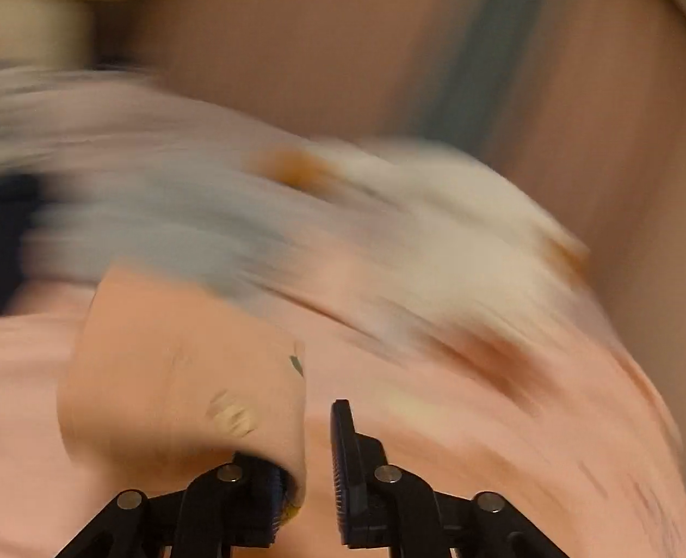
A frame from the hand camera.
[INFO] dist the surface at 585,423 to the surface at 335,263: 513 millimeters
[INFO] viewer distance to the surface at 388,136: 1100 millimeters
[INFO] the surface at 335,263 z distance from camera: 431 millimeters
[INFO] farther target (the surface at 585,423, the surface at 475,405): the surface at 585,423
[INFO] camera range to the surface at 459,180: 676 millimeters
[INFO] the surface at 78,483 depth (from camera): 140 millimeters
